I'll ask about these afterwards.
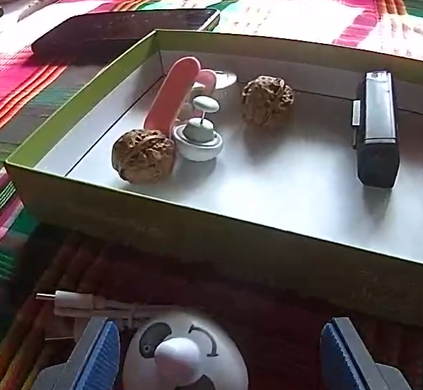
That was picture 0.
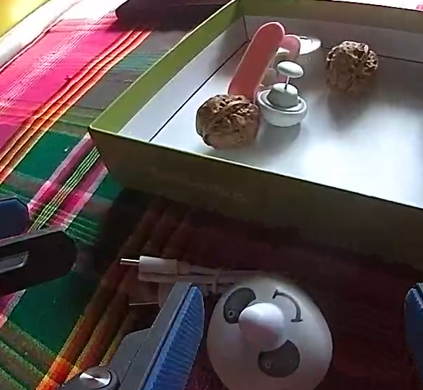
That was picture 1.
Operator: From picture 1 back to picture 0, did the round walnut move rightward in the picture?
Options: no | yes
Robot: no
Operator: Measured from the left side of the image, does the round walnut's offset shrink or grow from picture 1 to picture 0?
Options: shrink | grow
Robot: shrink
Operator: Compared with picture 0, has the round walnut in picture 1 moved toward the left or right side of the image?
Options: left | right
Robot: right
